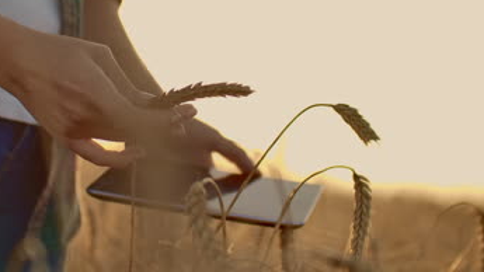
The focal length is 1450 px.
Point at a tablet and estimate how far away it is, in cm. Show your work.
Location: (180, 181)
Edge pixels: (96, 181), (314, 204)
Size in the image = sqrt((314 - 96)^2 + (204 - 181)^2) = 219 px
Actual size: about 23.0 cm
Distance = focal length * actual size / size in the image = 1450 * 23.0 / 219 = 152.3 cm
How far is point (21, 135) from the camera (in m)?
1.575
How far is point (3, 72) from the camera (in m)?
1.264
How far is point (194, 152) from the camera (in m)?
1.687
